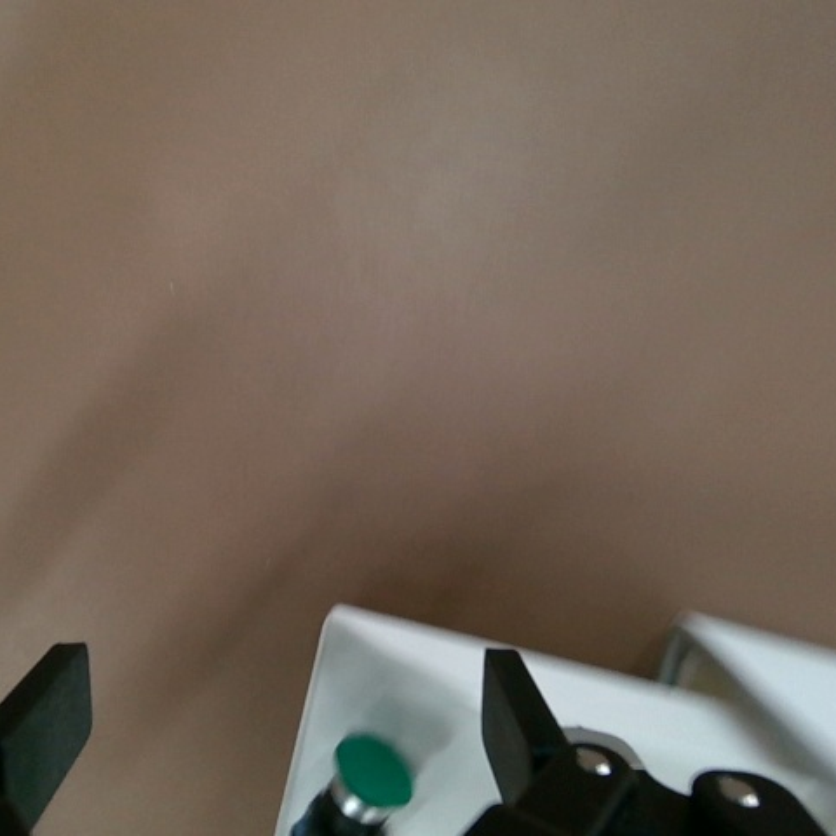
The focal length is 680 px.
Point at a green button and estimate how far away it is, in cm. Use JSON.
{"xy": [373, 770], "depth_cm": 29.1}
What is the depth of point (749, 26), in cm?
33.3
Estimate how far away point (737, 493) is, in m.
0.359
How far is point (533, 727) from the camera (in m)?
0.116
